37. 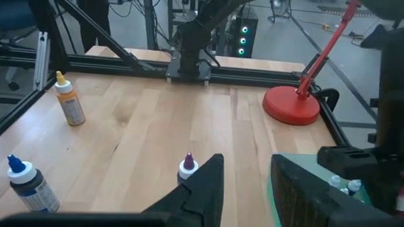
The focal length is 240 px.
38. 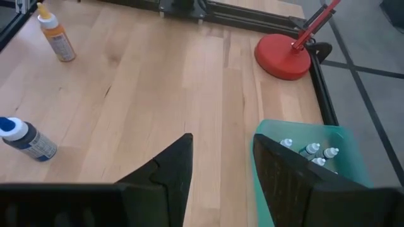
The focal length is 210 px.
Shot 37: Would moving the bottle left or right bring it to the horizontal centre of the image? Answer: right
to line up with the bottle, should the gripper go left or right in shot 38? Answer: left
